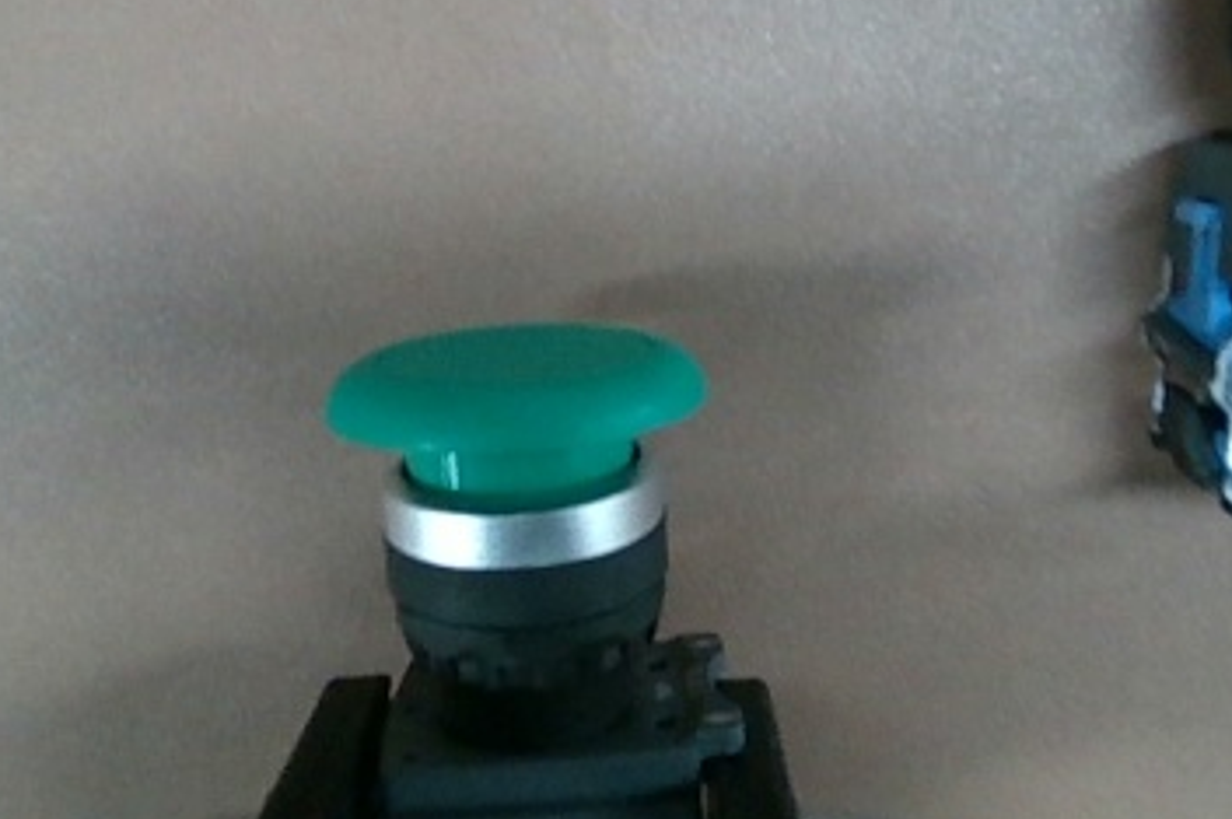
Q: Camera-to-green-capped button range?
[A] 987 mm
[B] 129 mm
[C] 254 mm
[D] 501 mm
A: [B] 129 mm
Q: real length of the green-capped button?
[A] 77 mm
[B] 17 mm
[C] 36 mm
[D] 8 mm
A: [C] 36 mm
